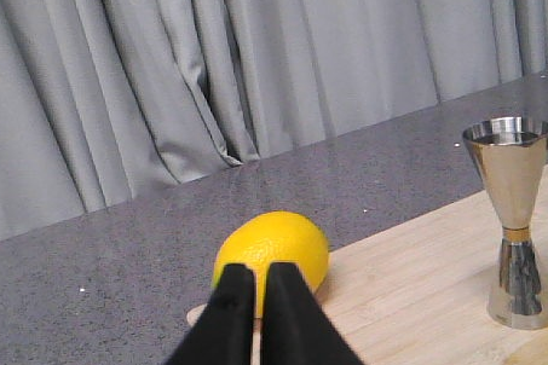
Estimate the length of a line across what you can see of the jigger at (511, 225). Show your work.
True size ≈ 12.2 cm
Opposite edges: (505, 117), (517, 328)
Size in the image = √((517 - 505)² + (328 - 117)²) = 211 px
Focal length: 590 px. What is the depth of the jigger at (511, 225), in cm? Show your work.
Distance = focal length · true size / size in the image = 590 · 12.2 / 211 = 34.1 cm
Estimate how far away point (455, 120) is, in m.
0.797
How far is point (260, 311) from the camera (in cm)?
34.1
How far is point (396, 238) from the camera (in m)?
0.482
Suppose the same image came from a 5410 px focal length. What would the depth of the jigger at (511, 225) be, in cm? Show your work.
Distance = focal length · true size / size in the image = 5410 · 12.2 / 211 = 312.8 cm
